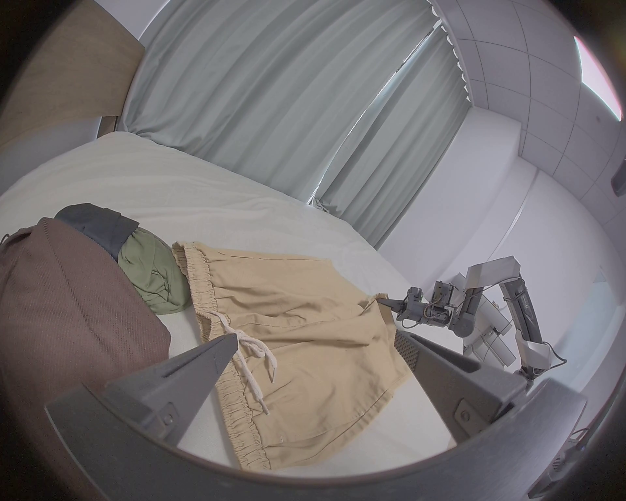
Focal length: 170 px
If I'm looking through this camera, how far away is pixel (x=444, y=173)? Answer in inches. About 67.8in from the camera.
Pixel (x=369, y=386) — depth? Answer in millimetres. It's roughly 232mm from the lens.
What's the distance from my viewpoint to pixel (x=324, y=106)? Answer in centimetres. It's about 92.7cm away.
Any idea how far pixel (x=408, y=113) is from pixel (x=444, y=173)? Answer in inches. Estimated: 41.1in.
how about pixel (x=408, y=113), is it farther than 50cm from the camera Yes.
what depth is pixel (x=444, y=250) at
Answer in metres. Maybe 1.770m.
